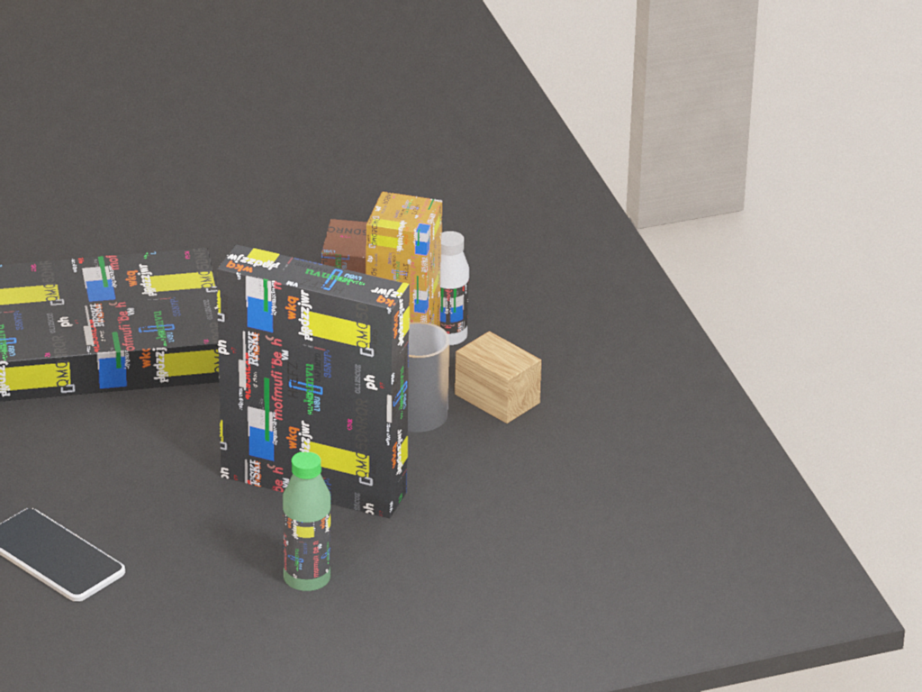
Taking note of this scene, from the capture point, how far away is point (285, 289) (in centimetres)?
417.4

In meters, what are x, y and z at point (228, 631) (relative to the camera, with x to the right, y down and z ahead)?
(-0.242, 0.296, 4.137)

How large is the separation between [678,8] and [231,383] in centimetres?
204.3

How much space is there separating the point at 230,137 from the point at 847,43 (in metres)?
2.17

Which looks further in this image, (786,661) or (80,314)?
(80,314)

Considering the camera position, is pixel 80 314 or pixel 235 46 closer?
pixel 80 314

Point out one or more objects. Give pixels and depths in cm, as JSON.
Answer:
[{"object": "box", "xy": [313, 377], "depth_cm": 422.6}, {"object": "block", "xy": [498, 377], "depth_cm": 441.7}]

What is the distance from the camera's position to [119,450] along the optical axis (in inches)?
172.79

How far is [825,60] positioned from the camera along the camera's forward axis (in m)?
6.81

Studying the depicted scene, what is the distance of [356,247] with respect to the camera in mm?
4602

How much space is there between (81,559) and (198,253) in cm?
52.3

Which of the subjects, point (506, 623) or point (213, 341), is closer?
point (506, 623)

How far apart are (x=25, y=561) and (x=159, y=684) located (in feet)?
0.79

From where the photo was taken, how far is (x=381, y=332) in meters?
4.16

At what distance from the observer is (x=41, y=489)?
4.33 m

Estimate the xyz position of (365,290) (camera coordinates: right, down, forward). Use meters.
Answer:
(-0.100, -0.058, 4.164)

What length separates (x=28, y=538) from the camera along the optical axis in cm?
424.4

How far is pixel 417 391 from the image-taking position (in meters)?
4.39
